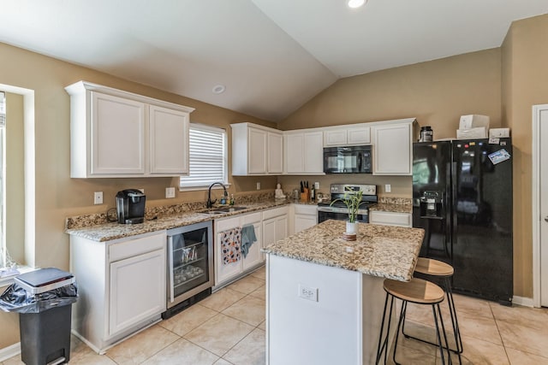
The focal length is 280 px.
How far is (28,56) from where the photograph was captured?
2287 millimetres

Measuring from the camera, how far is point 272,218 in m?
4.20

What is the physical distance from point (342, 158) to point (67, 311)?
375cm

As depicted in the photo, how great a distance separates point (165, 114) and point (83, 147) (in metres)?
0.86

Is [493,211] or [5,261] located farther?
[493,211]

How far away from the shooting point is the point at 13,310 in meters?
1.94

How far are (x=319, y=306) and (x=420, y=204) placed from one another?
234 cm

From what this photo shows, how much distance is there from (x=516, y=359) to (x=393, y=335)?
0.87 meters

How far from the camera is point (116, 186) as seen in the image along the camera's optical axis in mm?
2869

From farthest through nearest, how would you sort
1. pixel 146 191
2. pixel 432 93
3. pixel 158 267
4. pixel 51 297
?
pixel 432 93 > pixel 146 191 > pixel 158 267 > pixel 51 297

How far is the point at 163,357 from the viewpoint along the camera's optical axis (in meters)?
2.15

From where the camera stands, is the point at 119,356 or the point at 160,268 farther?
the point at 160,268

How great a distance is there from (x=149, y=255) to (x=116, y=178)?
0.93 meters

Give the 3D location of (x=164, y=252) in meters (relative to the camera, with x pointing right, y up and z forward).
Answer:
(-1.04, -0.67, 2.63)

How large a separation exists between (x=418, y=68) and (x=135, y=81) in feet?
12.8

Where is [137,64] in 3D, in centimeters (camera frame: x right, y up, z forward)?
(-139, 120, 280)

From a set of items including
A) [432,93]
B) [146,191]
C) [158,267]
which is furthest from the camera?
[432,93]

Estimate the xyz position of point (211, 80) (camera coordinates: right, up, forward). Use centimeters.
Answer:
(-79, 130, 352)

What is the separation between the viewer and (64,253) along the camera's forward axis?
250cm

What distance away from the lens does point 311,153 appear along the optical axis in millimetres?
4746

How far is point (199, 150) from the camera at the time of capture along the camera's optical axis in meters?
3.90

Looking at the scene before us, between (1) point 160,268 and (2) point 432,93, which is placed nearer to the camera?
(1) point 160,268

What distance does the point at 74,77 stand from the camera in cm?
256
